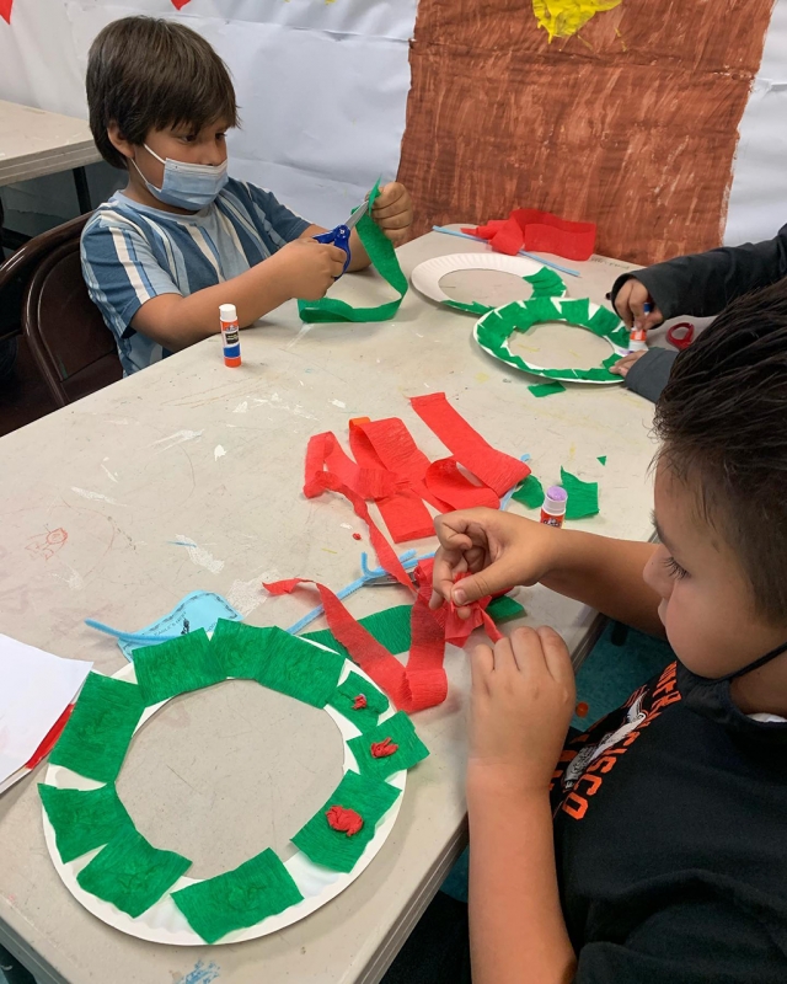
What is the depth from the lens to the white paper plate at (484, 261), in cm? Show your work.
Edges: (421, 294), (532, 260)
Real size across the view ≈ 22.6 cm
Size in pixels = √((532 − 421)² + (294 − 260)²) = 116 px
Focal length ≈ 720 px
Distance = focal length × real size / size in pixels = 720 × 22.6 / 116 = 140.3 cm
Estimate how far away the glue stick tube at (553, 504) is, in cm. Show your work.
Edges: (558, 486), (550, 526)
Real size across the view ≈ 4.4 cm
Size in pixels = √((558 − 550)² + (526 − 486)²) = 41 px
Distance = focal length × real size / size in pixels = 720 × 4.4 / 41 = 77.3 cm
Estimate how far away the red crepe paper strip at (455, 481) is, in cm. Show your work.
Edges: (436, 460), (496, 508)
Real size across the view ≈ 9.2 cm
Size in pixels = √((496 − 436)² + (508 − 460)²) = 77 px
Distance = focal length × real size / size in pixels = 720 × 9.2 / 77 = 86.0 cm
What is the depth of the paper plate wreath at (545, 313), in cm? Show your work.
Edges: (473, 332), (629, 341)
Real size across the view ≈ 26.1 cm
Size in pixels = √((629 − 473)² + (341 − 332)²) = 156 px
Distance = focal length × real size / size in pixels = 720 × 26.1 / 156 = 120.5 cm
